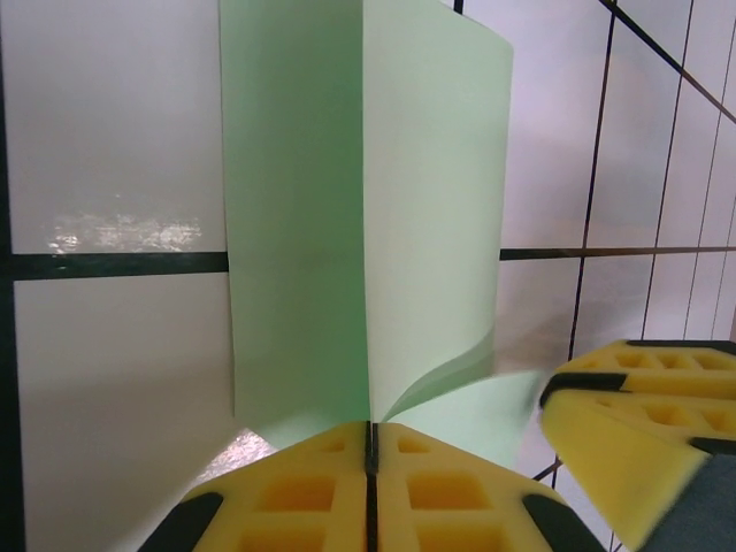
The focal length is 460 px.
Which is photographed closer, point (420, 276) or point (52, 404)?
point (52, 404)

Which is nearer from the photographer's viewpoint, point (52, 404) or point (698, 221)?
point (52, 404)

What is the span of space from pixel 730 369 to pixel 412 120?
128 mm

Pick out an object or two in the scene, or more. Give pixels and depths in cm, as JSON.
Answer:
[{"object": "table", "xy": [116, 151], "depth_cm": 7.3}]

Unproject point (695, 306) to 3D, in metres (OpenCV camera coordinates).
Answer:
(0.257, 0.022, 0.351)

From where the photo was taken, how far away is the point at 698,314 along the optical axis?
36.4 cm

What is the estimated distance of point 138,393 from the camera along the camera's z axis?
81mm

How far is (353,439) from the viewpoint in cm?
8.1

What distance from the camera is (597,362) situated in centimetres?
15.0

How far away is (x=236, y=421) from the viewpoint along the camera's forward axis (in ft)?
0.31

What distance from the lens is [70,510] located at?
7.6cm

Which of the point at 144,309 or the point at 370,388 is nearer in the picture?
the point at 144,309

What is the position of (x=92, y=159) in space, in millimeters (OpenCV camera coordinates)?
(-43, -19, 71)

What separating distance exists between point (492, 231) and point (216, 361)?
0.10m

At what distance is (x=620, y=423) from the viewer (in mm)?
120

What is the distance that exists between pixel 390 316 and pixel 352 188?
0.04 meters

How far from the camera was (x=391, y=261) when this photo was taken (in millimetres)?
117

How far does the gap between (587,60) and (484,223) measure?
0.09 meters
